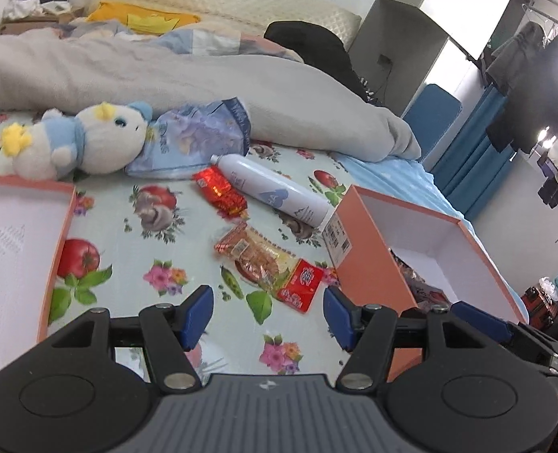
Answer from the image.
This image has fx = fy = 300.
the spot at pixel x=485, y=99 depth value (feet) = 6.4
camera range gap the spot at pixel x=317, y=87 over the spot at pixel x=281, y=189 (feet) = 1.3
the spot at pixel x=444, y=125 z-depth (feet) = 5.5
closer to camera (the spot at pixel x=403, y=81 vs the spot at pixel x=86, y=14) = spot at pixel x=86, y=14
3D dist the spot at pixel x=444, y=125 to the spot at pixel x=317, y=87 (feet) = 4.1
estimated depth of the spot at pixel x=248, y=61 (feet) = 2.9
